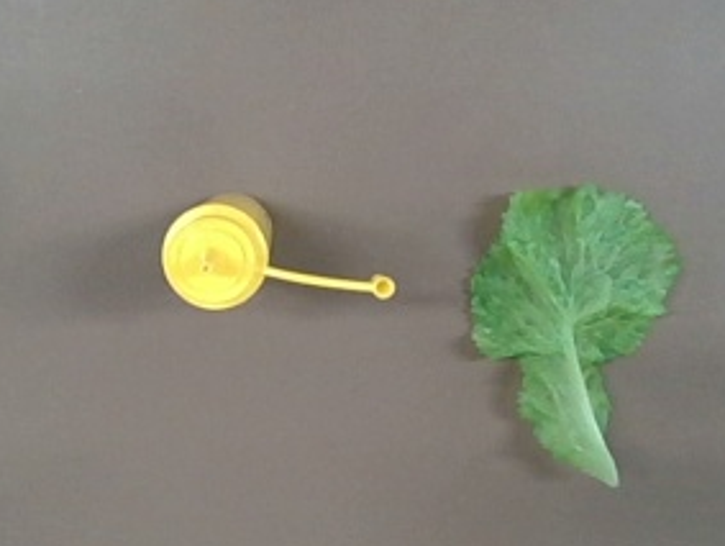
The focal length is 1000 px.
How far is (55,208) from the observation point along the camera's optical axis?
1.880ft

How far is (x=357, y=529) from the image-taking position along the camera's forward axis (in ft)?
2.006

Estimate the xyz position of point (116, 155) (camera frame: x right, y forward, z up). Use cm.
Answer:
(-14.4, 57.1, 6.9)

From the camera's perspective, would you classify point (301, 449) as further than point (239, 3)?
Yes

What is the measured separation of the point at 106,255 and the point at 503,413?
10.09 inches

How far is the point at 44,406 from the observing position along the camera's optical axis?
0.589 meters

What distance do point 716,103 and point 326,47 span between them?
227 mm

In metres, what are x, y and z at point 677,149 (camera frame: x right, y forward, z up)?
(0.182, 0.589, 0.071)

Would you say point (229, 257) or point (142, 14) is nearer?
point (229, 257)

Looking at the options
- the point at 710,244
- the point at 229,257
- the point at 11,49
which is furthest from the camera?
the point at 710,244

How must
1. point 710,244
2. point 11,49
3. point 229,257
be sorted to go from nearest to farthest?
point 229,257
point 11,49
point 710,244

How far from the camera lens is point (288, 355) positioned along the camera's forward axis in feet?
1.947

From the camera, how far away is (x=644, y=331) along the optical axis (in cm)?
59.3

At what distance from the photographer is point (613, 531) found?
0.621m

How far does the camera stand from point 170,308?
585 millimetres

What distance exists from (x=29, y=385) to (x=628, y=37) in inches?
16.04

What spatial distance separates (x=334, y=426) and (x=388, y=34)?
0.766 feet

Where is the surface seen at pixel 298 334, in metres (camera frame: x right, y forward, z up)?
(-0.039, 0.592, -0.037)

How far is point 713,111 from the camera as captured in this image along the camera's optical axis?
587 mm

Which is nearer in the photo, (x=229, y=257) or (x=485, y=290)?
(x=229, y=257)

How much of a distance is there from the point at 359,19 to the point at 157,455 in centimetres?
28.6

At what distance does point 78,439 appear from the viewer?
59.4cm

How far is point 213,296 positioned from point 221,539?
23.3 centimetres
